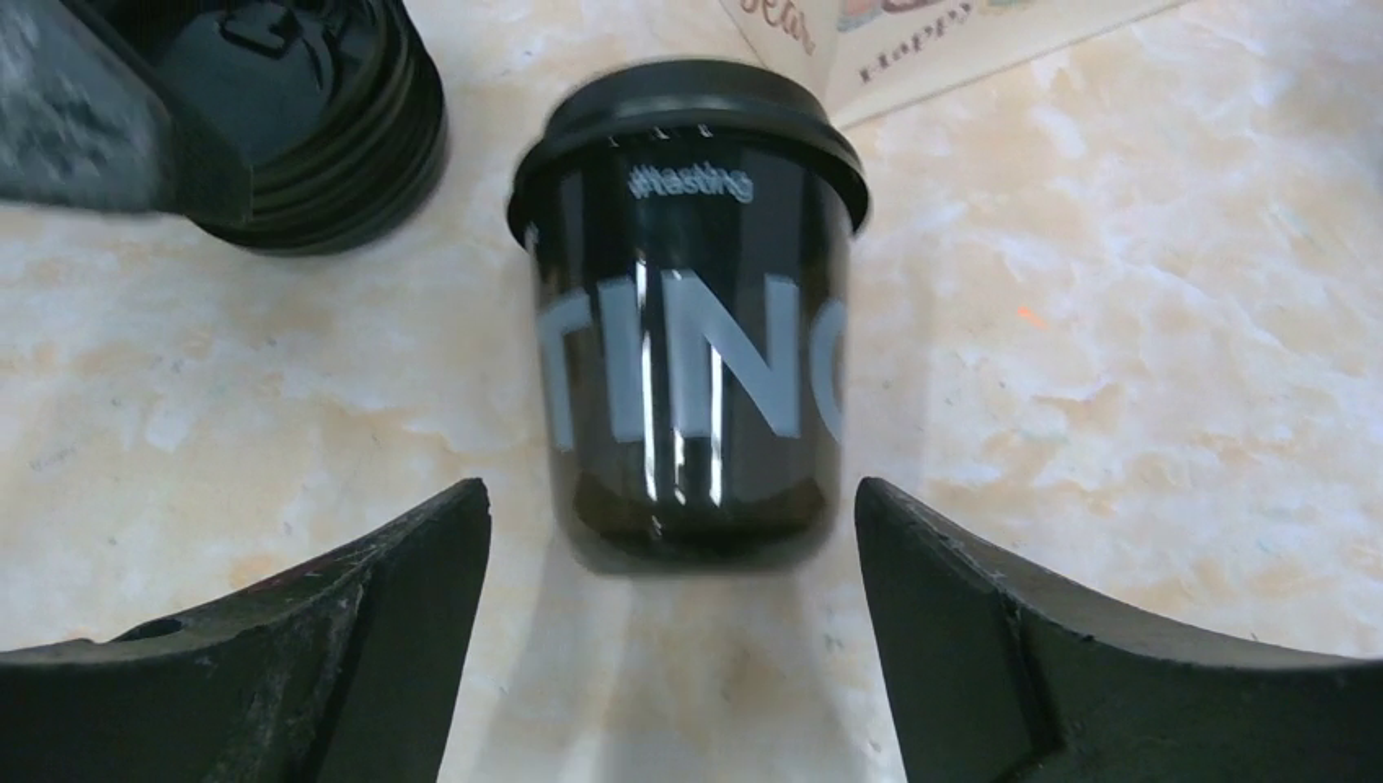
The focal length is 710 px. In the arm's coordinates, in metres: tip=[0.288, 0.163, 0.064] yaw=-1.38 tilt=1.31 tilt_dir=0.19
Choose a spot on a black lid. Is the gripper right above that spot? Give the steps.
Black lid: at (669, 93)
Spot straight below the gripper: (673, 493)
Offset right in the image ≈ 0.000 m
Offset up in the image ≈ 0.073 m
Image right, in the arm's axes = (cos(yaw), sin(yaw)) = (cos(-1.38), sin(-1.38)) = (0.190, -0.982)
Image up, in the arm's axes = (-sin(yaw), cos(yaw)) = (0.982, 0.190)
Move = offset right × image right + offset up × image up = 0.000 × (0.190, -0.982) + 0.073 × (0.982, 0.190) = (0.072, 0.014) m
Target = tip + move = (0.288, 0.163) + (0.072, 0.014) = (0.360, 0.177) m
Distance to move = √(0.072² + 0.014²) = 0.073 m
Lined up (within 0.02 m)? 0.073 ≥ 0.02, so no
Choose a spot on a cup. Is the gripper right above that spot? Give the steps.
Cup: at (689, 203)
Spot straight below the gripper: (673, 493)
Offset right in the image ≈ 0.003 m
Offset up in the image ≈ 0.049 m
Image right, in the arm's axes = (cos(yaw), sin(yaw)) = (cos(-1.38), sin(-1.38)) = (0.190, -0.982)
Image up, in the arm's axes = (-sin(yaw), cos(yaw)) = (0.982, 0.190)
Move = offset right × image right + offset up × image up = 0.003 × (0.190, -0.982) + 0.049 × (0.982, 0.190) = (0.049, 0.006) m
Target = tip + move = (0.288, 0.163) + (0.049, 0.006) = (0.337, 0.169) m
Distance to move = √(0.049² + 0.006²) = 0.049 m
Lined up (within 0.02 m)? 0.049 ≥ 0.02, so no
